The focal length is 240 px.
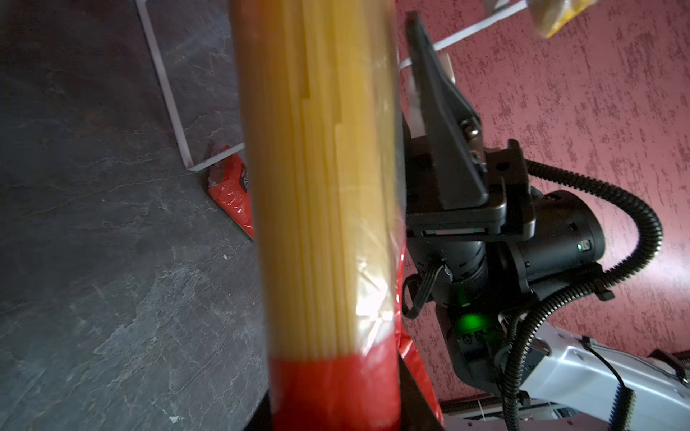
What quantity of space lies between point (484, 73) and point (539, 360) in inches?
20.27

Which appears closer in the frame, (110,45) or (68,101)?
(68,101)

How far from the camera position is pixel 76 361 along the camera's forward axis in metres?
0.14

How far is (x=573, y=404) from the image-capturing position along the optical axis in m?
0.19

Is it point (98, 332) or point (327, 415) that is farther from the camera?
point (98, 332)

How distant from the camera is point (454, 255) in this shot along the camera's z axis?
0.497 ft

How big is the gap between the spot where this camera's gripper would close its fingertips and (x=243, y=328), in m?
0.22

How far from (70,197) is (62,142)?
1.52 inches

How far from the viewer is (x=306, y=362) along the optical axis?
0.164ft

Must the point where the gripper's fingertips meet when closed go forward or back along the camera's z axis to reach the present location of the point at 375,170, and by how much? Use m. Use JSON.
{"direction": "back", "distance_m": 0.040}

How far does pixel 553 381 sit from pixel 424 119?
0.22 metres

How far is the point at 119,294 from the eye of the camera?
6.72 inches

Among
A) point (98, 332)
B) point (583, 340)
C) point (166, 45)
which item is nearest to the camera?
point (98, 332)

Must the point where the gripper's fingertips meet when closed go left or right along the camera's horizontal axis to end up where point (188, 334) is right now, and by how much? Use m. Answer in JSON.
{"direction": "left", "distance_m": 0.132}

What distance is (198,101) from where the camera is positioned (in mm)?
326

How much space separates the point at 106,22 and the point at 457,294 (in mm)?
392

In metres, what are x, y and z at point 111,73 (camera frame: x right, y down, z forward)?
(-0.211, -0.120, 0.221)

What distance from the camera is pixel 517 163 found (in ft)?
0.43

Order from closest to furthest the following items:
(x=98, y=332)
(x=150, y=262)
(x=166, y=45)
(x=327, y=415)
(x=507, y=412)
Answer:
(x=327, y=415)
(x=98, y=332)
(x=507, y=412)
(x=150, y=262)
(x=166, y=45)

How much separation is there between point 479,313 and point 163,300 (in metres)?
0.26

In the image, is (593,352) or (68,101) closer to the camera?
(68,101)

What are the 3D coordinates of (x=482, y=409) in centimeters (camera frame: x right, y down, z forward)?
(33.2, 43.4, 57.2)

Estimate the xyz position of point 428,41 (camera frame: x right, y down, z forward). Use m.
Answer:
(0.033, -0.063, 0.094)

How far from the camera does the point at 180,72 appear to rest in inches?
12.25

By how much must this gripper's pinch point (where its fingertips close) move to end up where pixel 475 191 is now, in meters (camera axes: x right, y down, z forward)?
(0.060, -0.060, 0.015)

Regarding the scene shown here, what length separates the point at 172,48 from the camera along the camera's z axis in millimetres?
311

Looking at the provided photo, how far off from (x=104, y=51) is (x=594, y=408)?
51.0cm
